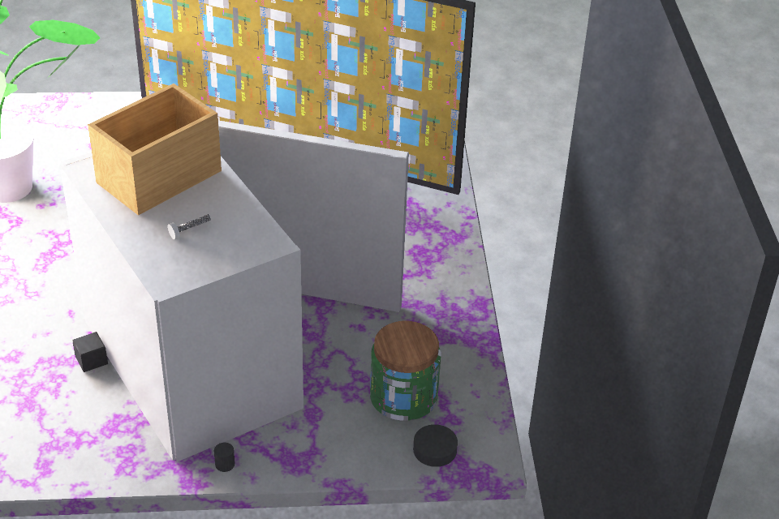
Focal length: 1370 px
[request] What is the direct line distance between the bolt at pixel x=187, y=225 and the bin at pixel x=161, y=158?
A) 0.2ft B) 0.4ft C) 0.1ft D) 0.3ft
[reply] D
[request] What is the direct line distance between the jar at pixel x=405, y=371 and the monitor at pixel x=323, y=70?
A) 0.6ft B) 1.0ft C) 1.5ft D) 0.4ft
[reply] C
[request] What is the direct line distance between the spot at x=375, y=104 and the spot at x=232, y=322?
A) 0.6ft B) 0.9ft C) 1.5ft
[reply] C
